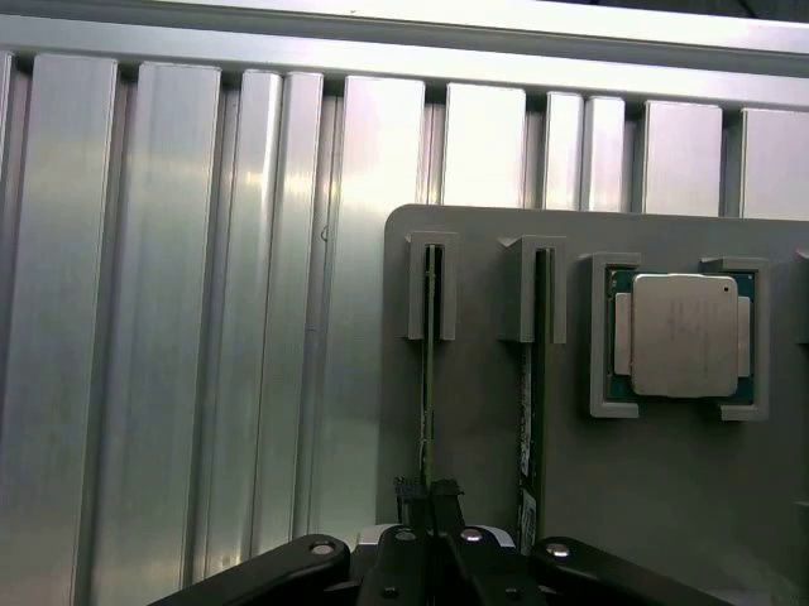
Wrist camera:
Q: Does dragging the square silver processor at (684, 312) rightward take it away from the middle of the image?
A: yes
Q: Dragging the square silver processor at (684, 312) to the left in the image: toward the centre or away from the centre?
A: toward the centre
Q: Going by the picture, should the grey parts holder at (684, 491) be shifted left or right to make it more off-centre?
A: right
